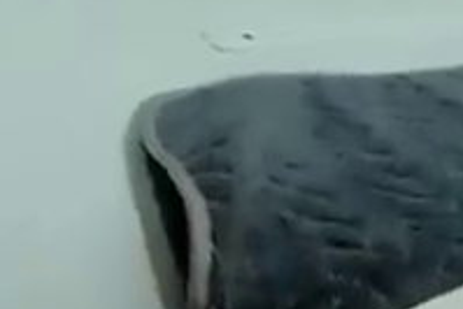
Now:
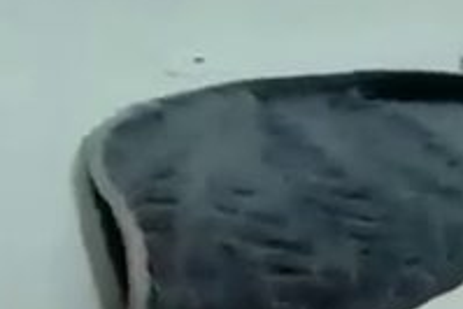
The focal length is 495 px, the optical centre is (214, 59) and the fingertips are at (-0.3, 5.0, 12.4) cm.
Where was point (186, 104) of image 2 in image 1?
[239, 77]
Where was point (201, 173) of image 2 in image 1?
[255, 144]
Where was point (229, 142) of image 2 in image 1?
[281, 116]
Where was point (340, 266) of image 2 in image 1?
[392, 241]
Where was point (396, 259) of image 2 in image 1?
[447, 237]
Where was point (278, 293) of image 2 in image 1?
[332, 266]
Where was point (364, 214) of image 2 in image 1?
[413, 192]
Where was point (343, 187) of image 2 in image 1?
[392, 164]
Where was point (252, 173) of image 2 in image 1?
[304, 147]
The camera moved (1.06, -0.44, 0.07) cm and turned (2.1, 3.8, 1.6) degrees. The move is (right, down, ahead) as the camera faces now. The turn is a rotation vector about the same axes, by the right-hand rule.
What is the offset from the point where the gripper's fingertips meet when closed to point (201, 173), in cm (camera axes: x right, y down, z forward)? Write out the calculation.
Same point in image 1: (255, 144)
Lens distortion: small
With the camera's turn undone = (255, 144) rotated by (-2.1, -3.8, -1.6) degrees = (225, 162)
Disparity in x = 225 - 201 = 24 px
Pixels from centre = 225 - 214 = 11 px
Depth = (focal length · move right - pixels from centre · move ahead) / disparity = (495 · 1.06 - 11 · 0.07) / 24 = (524.7 - 0.77) / 24 = 523.93 / 24 = 21.8 cm
Right of the camera = (x - centre x) · depth / focal length = (201 - 214) · 21.8 / 495 = -0.6 cm
Down from the camera = (y - centre y) · depth / focal length = (173 - 59) · 21.8 / 495 = 5.0 cm
Offset = (right, down, depth) - fingertips = (-0.6, 5.0, 21.8) - (-0.3, 5.0, 12.4) = (-0.3, 0.0, 9.4) cm
Between the fingers? no
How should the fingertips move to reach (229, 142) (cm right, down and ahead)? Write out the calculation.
Same point in image 1: (281, 116)
Lens distortion: too large to triangulate
Depth by eye ≈ 25.5 cm
Right of the camera = (x - centre x) · depth / focal length = (229 - 214) · 25.5 / 495 = 0.8 cm
Down from the camera = (y - centre y) · depth / focal length = (142 - 59) · 25.5 / 495 = 4.3 cm
Offset = (right, down, depth) - fingertips = (0.8, 4.3, 25.5) - (-0.3, 5.0, 12.4) = (1.1, -0.7, 13.1) cm
Between the fingers? no
